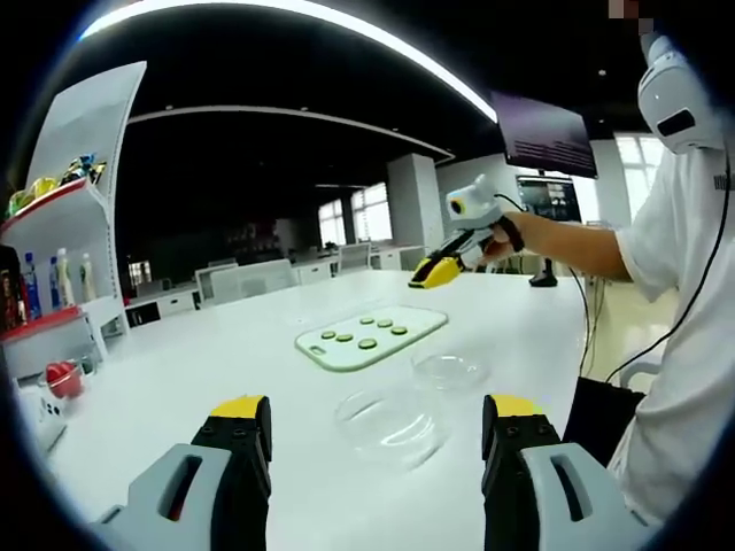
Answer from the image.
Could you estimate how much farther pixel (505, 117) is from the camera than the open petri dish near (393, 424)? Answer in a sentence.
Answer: With the open petri dish near (393, 424) set to zero depth, pixel (505, 117) sits at 0.49 m.
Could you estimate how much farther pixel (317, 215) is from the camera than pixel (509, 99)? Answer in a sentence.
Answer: With pixel (509, 99) set to zero depth, pixel (317, 215) sits at 3.90 m.
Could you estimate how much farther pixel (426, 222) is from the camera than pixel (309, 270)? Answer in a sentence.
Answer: With pixel (309, 270) set to zero depth, pixel (426, 222) sits at 1.86 m.
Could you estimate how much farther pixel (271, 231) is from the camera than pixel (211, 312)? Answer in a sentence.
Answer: With pixel (211, 312) set to zero depth, pixel (271, 231) sits at 3.15 m.
